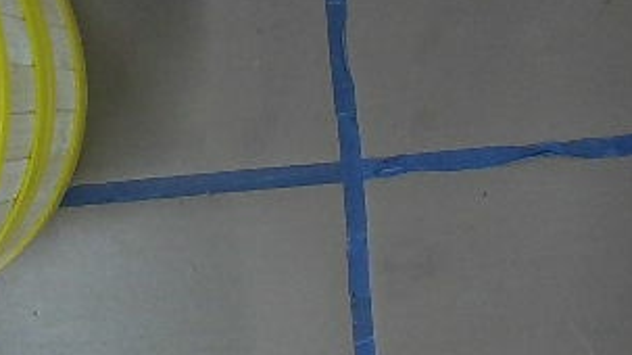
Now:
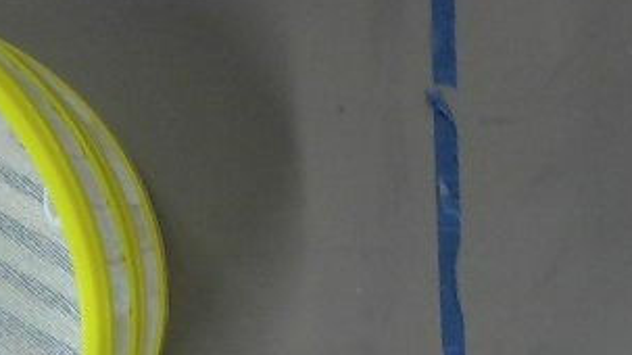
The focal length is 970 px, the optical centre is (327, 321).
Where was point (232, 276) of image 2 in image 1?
[142, 55]
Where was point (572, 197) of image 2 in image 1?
out of view
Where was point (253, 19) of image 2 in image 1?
out of view
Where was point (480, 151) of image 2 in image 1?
out of view
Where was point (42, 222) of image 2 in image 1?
out of view
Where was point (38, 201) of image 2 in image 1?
out of view
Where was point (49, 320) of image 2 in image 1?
out of view
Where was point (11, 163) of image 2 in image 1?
out of view
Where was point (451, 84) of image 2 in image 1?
out of view
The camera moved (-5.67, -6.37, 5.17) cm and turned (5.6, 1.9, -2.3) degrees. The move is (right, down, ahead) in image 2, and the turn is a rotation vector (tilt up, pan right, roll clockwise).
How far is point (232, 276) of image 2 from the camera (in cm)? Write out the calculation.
Same point in image 1: (142, 55)
Lens distortion: small
Corrected for the turn = (142, 55) rotated by (-5.6, -1.9, 2.3) degrees = (122, 145)
Shift in y = 145 - 276 = -131 px
Pixels from centre = 145 - 321 = -176 px
Depth = (focal length * move down - pixels from centre * move ahead) / shift = (970 * (-6.37) - (-176) * 5.17) / (-131) = (-6178.9 - (-909.92)) / (-131) = -5268.98 / (-131) = 40.2 cm
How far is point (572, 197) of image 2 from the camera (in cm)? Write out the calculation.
Same point in image 1: out of view, so can't triangulate
Estimated depth ≈ 40.1 cm
